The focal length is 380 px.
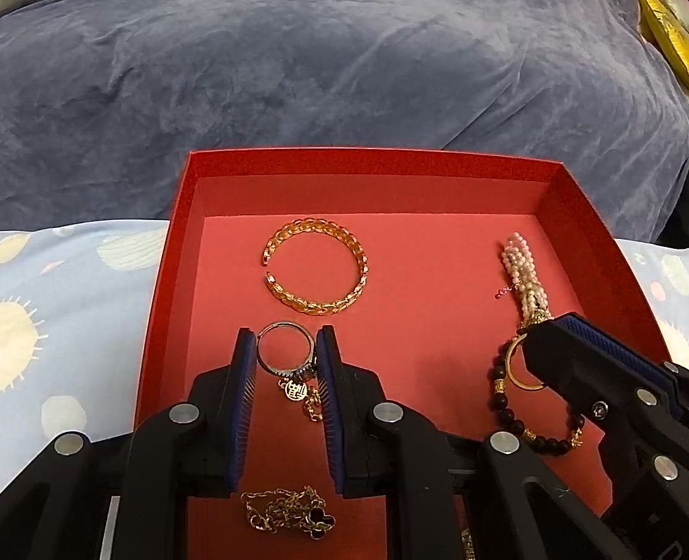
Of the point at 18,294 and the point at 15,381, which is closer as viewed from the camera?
the point at 15,381

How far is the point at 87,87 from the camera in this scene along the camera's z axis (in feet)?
1.512

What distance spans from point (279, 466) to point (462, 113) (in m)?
0.606

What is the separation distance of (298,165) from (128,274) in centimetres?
11.2

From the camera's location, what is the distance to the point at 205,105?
1.711ft

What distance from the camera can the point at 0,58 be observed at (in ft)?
1.269

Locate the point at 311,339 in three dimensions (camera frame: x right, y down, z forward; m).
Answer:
(-0.015, 0.027, 0.173)

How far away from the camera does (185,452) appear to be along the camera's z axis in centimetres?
7.0

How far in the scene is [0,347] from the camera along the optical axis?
0.140 meters

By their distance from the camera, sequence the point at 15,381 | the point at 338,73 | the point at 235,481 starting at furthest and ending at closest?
the point at 338,73, the point at 15,381, the point at 235,481

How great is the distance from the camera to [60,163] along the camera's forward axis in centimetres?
53.8

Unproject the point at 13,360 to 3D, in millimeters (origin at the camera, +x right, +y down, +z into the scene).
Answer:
(-168, 47, 140)

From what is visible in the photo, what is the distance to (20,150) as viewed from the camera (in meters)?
0.494

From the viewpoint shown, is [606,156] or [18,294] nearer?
[18,294]

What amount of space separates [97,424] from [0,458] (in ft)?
0.198

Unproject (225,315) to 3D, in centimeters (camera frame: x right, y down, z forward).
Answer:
(-5.9, 1.8, 18.4)

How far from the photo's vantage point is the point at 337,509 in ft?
0.457

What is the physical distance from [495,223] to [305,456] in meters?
0.189

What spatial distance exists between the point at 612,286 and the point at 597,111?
0.651 m

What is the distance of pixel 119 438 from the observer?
0.071 meters

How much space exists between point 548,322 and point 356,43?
543 millimetres

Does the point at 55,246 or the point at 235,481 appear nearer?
the point at 235,481

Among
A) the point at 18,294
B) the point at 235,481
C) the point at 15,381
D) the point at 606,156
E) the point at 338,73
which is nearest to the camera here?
the point at 235,481
